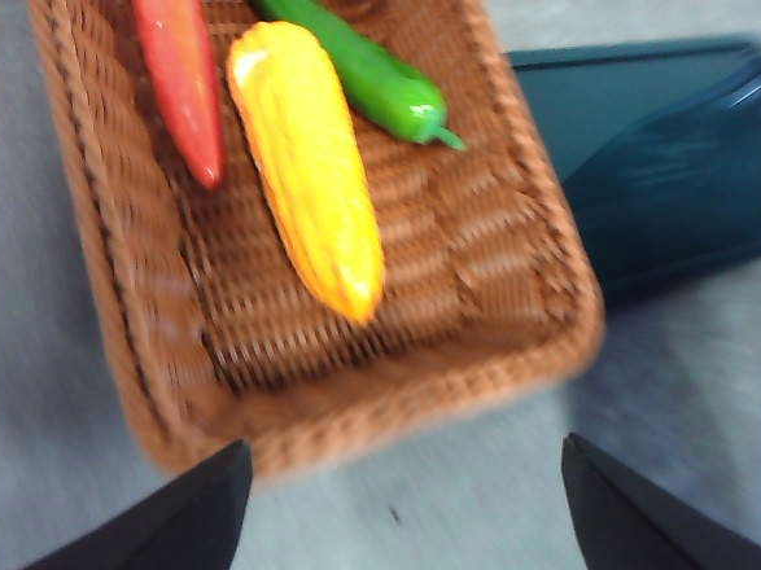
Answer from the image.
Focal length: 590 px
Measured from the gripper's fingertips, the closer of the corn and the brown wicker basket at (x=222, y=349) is the brown wicker basket.
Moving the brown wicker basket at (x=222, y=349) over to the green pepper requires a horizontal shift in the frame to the right.
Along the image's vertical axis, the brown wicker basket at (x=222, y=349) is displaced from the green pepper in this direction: down.
